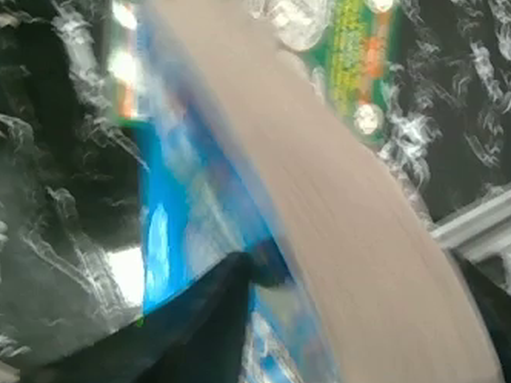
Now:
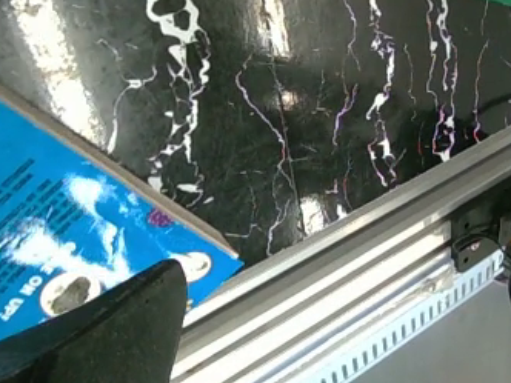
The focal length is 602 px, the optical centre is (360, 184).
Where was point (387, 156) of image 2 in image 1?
hidden
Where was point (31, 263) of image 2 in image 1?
out of view
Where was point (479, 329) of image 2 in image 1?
out of view
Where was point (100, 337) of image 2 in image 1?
on the gripper
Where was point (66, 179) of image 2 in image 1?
out of view
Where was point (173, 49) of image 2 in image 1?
out of view
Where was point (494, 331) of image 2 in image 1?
out of view
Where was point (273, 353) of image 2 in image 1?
out of view
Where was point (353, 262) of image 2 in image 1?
out of view
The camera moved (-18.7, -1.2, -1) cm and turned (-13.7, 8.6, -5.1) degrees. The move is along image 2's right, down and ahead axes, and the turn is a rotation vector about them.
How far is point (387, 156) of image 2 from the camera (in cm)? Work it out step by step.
Match in image 1: hidden, so can't triangulate
Estimated depth ≈ 44.4 cm
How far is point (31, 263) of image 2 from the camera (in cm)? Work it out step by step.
Match in image 1: out of view, so can't triangulate
Estimated depth ≈ 28.4 cm
